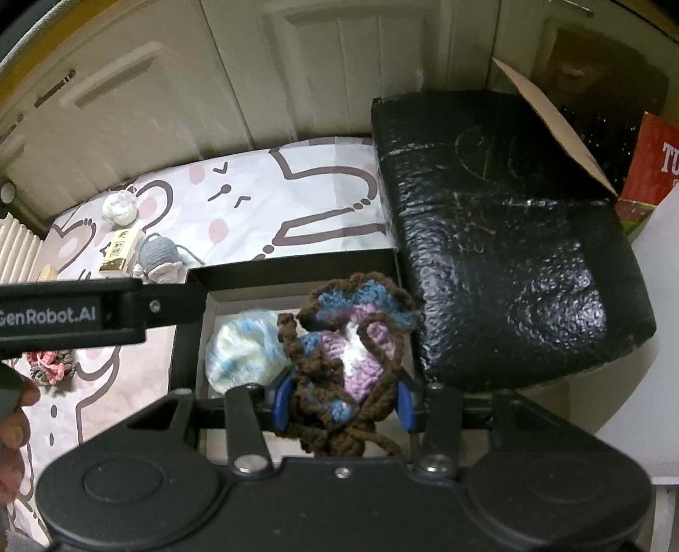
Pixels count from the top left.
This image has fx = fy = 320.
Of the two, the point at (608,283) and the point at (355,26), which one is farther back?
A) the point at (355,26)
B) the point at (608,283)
A

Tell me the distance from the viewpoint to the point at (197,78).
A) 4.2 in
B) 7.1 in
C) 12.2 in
C

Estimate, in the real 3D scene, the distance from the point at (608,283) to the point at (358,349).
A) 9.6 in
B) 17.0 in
A

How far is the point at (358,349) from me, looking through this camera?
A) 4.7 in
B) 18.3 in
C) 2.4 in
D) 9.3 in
A

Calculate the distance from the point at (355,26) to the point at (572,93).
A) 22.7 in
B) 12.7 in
B

